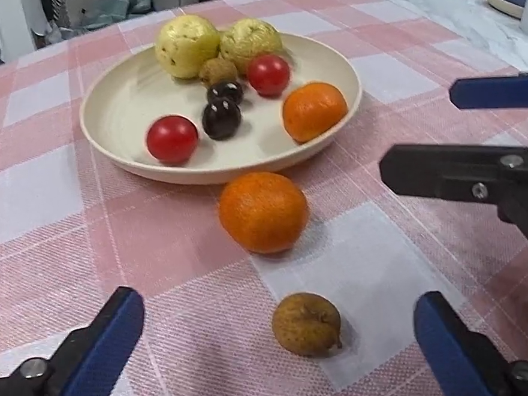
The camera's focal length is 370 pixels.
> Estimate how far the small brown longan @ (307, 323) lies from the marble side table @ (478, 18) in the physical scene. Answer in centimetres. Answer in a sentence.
A straight line from the marble side table to the small brown longan would be 96.6 cm long.
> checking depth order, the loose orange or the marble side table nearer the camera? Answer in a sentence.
Comparing the loose orange and the marble side table, the smaller distance from the camera belongs to the loose orange.
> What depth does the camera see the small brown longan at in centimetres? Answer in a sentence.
The camera sees the small brown longan at a depth of 12.6 cm.
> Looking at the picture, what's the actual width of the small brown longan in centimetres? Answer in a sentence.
The physical width of the small brown longan comes out to 2.6 cm.
